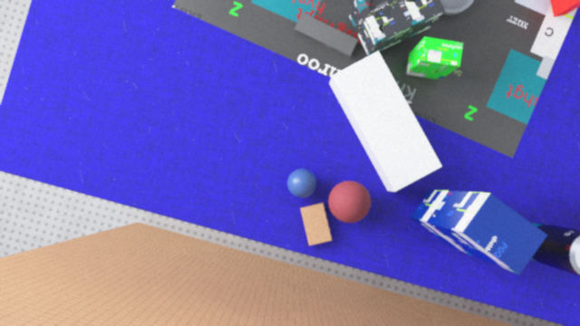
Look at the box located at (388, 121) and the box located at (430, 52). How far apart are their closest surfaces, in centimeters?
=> 3.3
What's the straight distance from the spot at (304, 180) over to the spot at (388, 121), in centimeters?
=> 13.4
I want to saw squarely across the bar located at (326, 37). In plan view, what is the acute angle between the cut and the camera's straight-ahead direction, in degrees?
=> 26
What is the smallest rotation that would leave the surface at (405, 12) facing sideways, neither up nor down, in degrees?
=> 90
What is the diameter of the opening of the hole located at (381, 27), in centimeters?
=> 0.9
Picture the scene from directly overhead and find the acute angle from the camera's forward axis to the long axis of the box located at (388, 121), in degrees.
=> 25
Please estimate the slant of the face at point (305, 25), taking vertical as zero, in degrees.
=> 90
